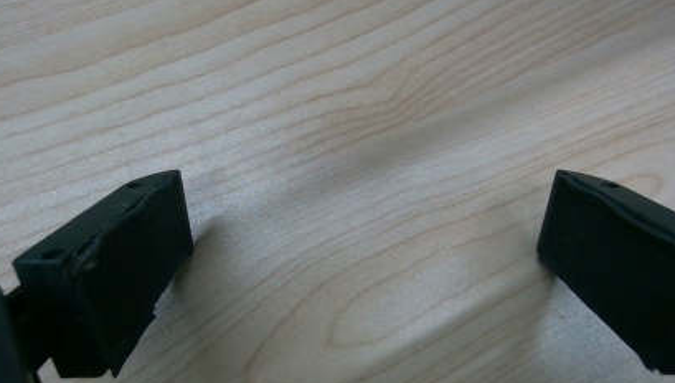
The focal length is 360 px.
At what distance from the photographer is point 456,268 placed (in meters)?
0.096

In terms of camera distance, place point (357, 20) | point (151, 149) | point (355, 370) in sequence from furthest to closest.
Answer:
point (357, 20) → point (151, 149) → point (355, 370)

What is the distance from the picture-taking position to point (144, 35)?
0.126 meters

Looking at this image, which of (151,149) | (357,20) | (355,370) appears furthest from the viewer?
(357,20)

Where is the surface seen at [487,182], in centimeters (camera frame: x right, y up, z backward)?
(4.5, 0.3, -10.6)

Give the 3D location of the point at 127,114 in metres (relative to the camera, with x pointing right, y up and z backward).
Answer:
(-0.066, 0.024, -0.113)

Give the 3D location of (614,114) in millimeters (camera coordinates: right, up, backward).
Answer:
(92, 25, -117)

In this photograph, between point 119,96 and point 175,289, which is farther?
point 119,96

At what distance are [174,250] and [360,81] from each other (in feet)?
0.256

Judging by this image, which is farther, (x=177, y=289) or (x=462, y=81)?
(x=462, y=81)

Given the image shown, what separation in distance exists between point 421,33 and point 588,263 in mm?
94

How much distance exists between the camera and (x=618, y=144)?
0.112m

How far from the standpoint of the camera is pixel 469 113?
0.116 meters

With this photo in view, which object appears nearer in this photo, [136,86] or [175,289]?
[175,289]

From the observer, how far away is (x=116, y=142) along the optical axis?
4.28 inches

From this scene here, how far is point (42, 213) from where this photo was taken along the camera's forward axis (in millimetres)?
99

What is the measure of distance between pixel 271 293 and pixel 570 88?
0.386 feet

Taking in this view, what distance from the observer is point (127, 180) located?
104mm

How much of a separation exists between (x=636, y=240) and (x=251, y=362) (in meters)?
0.084

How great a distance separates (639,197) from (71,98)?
0.507ft

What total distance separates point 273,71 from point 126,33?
0.055 metres

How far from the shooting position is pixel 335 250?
9.7 centimetres

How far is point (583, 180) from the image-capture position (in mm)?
75
